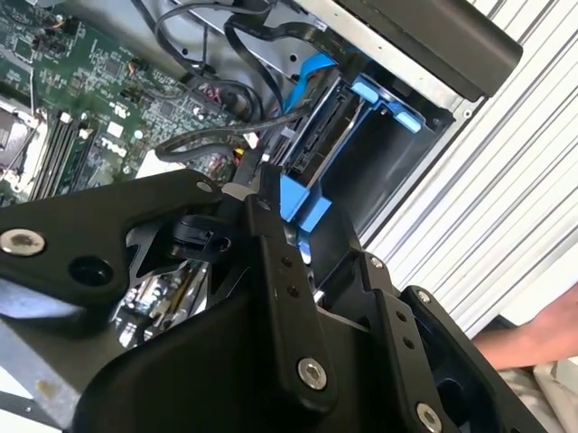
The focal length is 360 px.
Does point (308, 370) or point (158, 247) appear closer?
point (308, 370)

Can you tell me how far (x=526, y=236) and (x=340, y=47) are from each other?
0.37 m

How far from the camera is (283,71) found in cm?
25.7

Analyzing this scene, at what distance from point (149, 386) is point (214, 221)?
2.21 inches

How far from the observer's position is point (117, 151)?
36.3cm

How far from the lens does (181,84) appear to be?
33.6 cm

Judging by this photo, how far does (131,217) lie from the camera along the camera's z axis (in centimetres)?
8.5

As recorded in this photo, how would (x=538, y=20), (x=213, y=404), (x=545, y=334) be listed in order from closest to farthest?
1. (x=213, y=404)
2. (x=538, y=20)
3. (x=545, y=334)

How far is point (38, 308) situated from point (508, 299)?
51.0 centimetres

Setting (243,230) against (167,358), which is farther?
(243,230)

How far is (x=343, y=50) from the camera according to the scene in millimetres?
159

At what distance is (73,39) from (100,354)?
0.36m

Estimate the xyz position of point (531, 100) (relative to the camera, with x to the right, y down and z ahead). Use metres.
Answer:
(0.238, -0.112, 0.345)

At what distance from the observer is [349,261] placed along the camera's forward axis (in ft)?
0.42

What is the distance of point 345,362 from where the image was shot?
0.266ft

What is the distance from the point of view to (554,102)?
0.34 metres

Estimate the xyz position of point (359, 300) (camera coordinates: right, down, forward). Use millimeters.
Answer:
(22, 26, 109)

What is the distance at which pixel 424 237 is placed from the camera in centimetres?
41.3

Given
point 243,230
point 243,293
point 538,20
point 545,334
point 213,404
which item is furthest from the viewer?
point 545,334

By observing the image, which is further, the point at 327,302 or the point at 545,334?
the point at 545,334

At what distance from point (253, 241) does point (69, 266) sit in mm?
44

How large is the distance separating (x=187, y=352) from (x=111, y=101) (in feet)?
1.13

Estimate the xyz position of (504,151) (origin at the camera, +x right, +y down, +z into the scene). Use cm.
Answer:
(22.4, -6.6, 36.7)
